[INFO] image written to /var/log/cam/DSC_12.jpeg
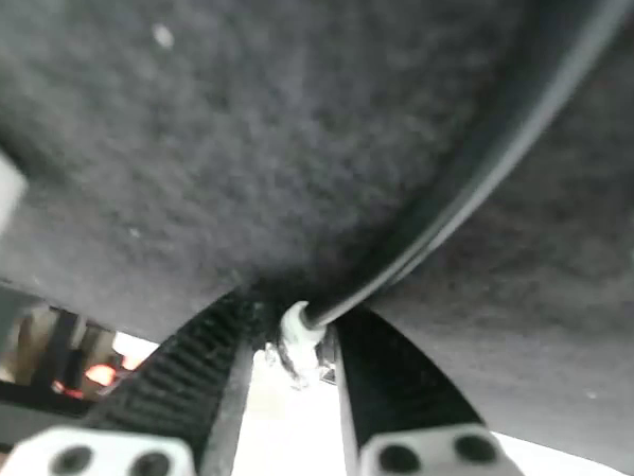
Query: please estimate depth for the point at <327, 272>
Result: 3.9in
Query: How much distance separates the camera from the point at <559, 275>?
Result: 2.9in
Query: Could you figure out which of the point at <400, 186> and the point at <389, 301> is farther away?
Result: the point at <389, 301>
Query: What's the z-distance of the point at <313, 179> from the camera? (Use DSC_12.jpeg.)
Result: 2.6in
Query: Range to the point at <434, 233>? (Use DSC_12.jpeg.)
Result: 2.7in
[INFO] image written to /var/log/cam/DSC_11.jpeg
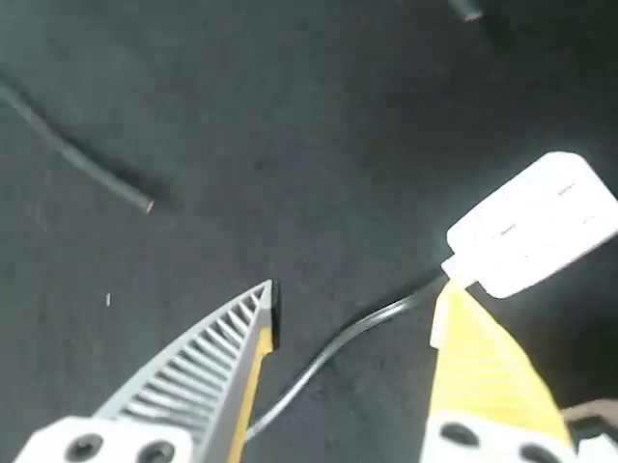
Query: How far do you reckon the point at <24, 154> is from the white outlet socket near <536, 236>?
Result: 9.1in
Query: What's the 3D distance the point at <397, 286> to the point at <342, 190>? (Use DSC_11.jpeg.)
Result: 1.8in
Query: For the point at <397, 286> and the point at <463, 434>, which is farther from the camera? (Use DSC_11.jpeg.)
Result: the point at <397, 286>
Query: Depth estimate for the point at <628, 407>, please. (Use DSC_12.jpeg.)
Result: 5.2in
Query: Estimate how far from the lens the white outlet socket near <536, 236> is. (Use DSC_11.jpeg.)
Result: 6.5in
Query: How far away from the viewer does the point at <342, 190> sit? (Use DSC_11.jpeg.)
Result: 7.2in
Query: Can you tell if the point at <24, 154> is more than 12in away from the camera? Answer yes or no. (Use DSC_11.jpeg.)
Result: no
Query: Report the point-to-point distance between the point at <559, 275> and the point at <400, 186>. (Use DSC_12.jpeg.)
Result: 1.2in
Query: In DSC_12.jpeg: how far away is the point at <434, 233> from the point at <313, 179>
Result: 0.7in
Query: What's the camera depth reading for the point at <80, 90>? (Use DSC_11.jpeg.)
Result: 7.9in
